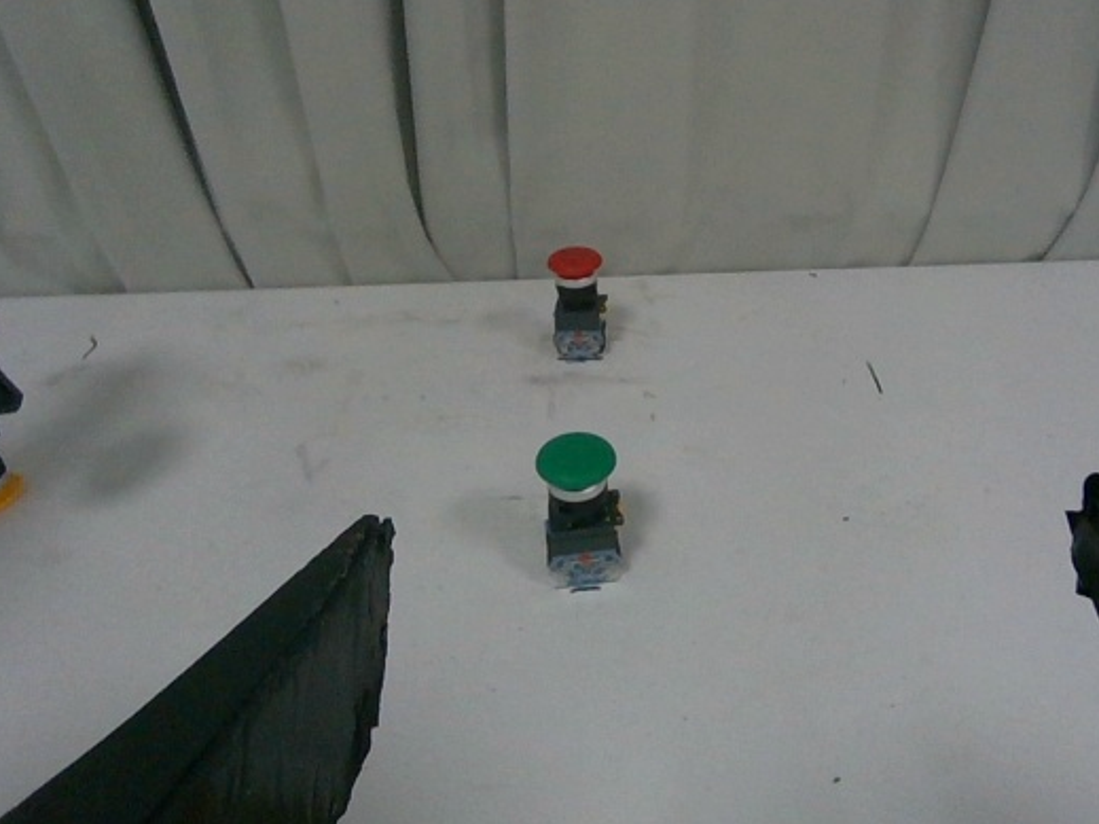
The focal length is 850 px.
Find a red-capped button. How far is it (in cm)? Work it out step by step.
Pixel: (574, 261)
Edges: (549, 262), (602, 262)
Size in the image = 602 - 549 = 53 px
Real size ≈ 3.7 cm
Depth = focal length × real size / size in the image = 850 × 3.7 / 53 = 59.3 cm
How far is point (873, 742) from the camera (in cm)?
35.4
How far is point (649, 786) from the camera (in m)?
0.340
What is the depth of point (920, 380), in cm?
58.2
